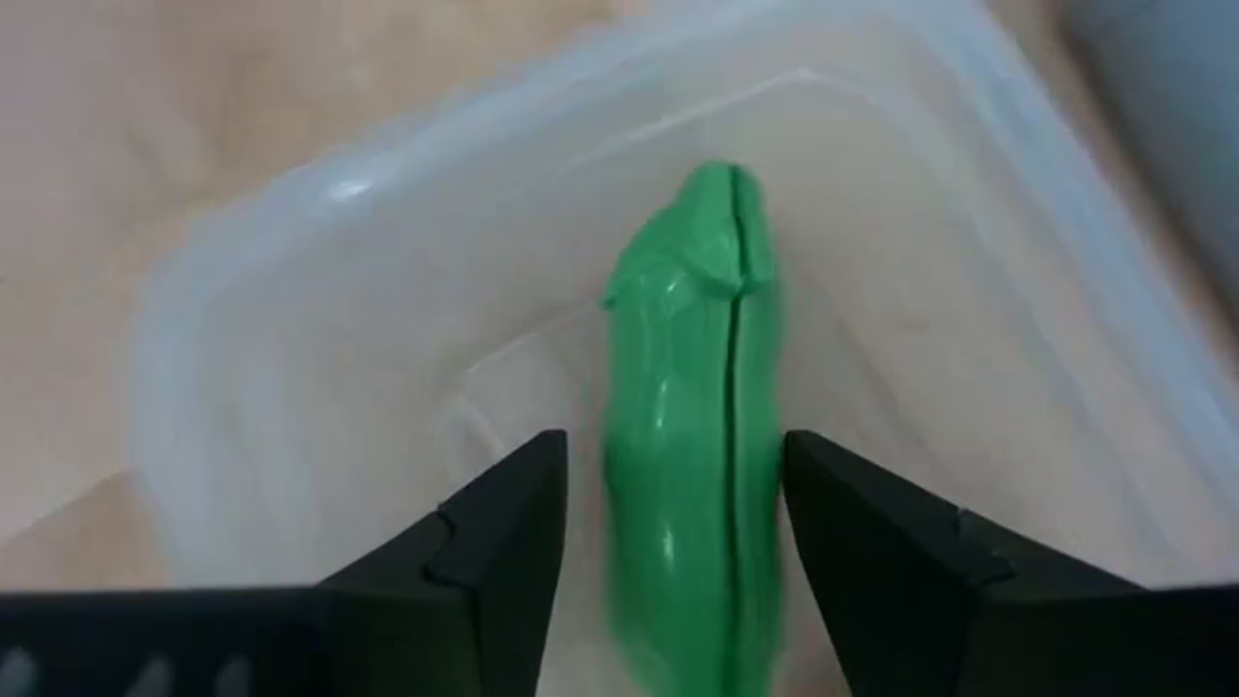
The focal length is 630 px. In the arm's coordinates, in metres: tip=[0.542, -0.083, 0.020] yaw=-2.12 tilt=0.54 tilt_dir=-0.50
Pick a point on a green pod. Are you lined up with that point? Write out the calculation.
Green pod: pixel (690, 432)
Spot straight below the gripper: (682, 463)
Error right in the picture ~ 0.000 m
Error up in the picture ~ 0.005 m
Picture right, in the arm's axes = (cos(yaw), sin(yaw)) = (cos(-2.12), sin(-2.12)) = (-0.522, -0.853)
Picture up, in the arm's axes = (-sin(yaw), cos(yaw)) = (0.853, -0.522)
Move = error right * picture right + error up * picture up = 0.000 * (-0.522, -0.853) + 0.005 * (0.853, -0.522) = (0.004, -0.003) m
Goal = tip + move = (0.542, -0.083) + (0.004, -0.003) = (0.546, -0.086) m
Distance to move = sqrt(0.004**2 + (-0.003)**2) = 0.005 m
Lined up (within 0.02 m)? 0.005 < 0.02, so yes
